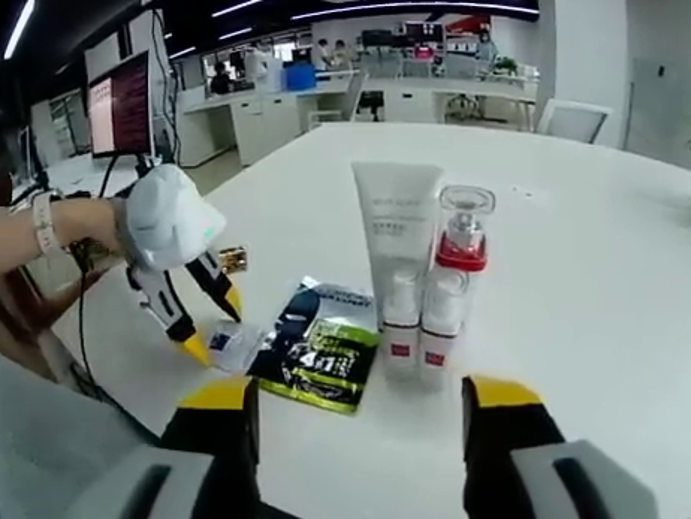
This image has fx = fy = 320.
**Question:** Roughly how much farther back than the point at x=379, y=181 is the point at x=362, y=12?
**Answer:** by 4.26m

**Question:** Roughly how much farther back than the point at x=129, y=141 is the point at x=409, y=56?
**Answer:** by 3.48m

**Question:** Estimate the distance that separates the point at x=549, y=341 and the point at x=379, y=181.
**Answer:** That's roughly 0.25m.

